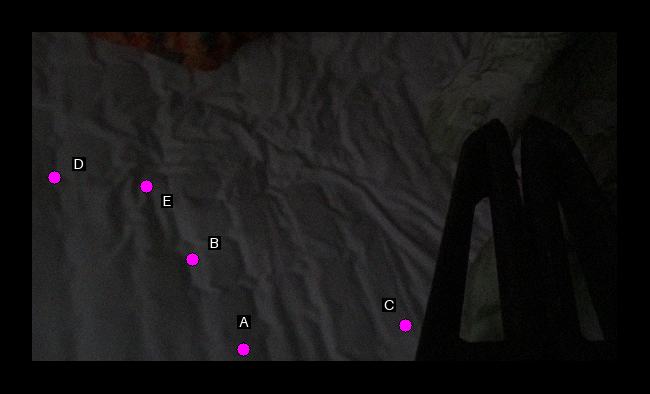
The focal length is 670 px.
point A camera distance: 0.772 metres
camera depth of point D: 0.900 metres
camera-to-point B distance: 0.840 metres
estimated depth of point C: 0.792 metres
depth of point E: 0.902 metres
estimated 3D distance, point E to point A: 0.264 metres
